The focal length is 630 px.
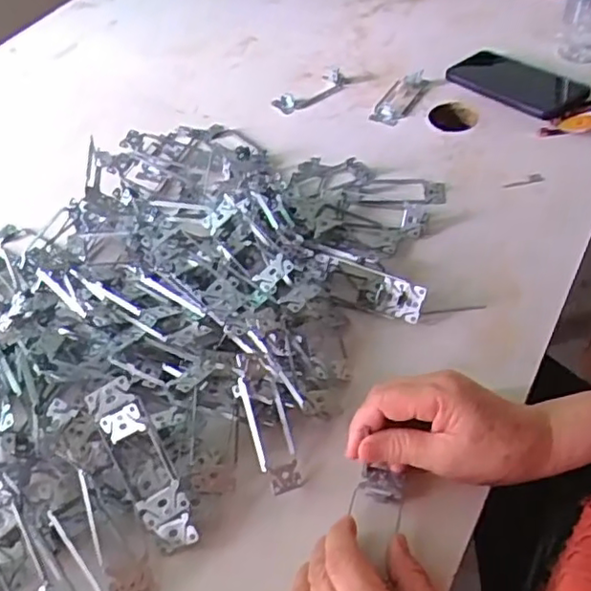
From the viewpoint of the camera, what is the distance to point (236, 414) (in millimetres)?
490

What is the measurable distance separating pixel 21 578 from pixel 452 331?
0.381m

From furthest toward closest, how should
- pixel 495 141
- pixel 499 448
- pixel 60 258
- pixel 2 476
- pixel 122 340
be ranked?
pixel 495 141 → pixel 60 258 → pixel 122 340 → pixel 2 476 → pixel 499 448

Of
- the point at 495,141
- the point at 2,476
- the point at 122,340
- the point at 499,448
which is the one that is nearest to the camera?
the point at 499,448

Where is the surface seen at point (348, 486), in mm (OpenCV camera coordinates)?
(39, 142, 466)

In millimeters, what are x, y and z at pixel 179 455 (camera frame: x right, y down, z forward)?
(-89, 123, 482)

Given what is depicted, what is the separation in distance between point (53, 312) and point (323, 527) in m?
0.299

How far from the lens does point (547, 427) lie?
1.366 feet

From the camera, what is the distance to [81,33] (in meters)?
0.945

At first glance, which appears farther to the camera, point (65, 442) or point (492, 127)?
point (492, 127)

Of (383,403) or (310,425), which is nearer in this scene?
(383,403)

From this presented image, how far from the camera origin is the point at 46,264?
570 millimetres

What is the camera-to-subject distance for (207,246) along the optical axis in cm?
57.9

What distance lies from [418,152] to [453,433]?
0.368 meters

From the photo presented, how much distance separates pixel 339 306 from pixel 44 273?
257 mm

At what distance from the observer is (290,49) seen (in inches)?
32.71

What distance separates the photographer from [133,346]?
51.8cm

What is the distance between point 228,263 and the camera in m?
0.554

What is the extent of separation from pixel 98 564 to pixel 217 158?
437 millimetres

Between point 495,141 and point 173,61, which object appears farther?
point 173,61

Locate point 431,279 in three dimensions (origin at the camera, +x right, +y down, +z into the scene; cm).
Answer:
(12.5, -1.4, 57.2)

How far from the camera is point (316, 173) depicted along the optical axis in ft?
2.246

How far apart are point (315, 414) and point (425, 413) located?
0.297 feet
